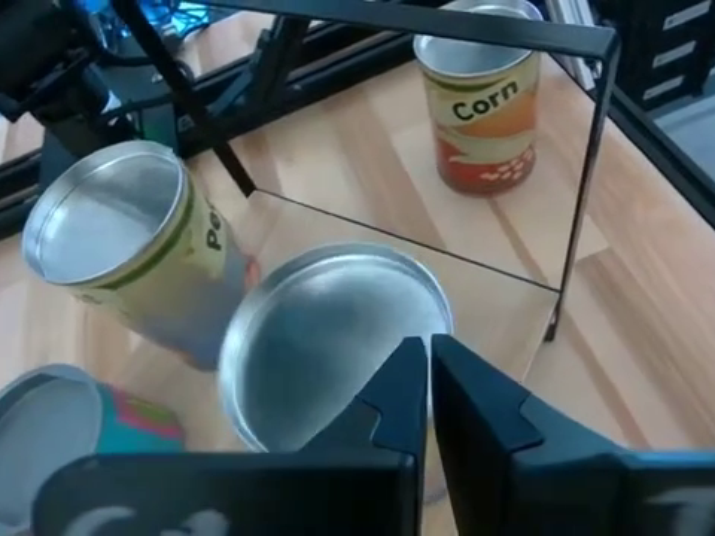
Advance the TCP 260 millimeters along its approach direction: would it remain short of the Corn can seen at [486, 103]? Write 1 for yes and 0 for no.
Answer:
0
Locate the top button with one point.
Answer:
I can't tell, because I don't see any top button.
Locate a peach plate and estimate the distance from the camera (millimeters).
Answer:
I don't see the peach plate anywhere in the frame.
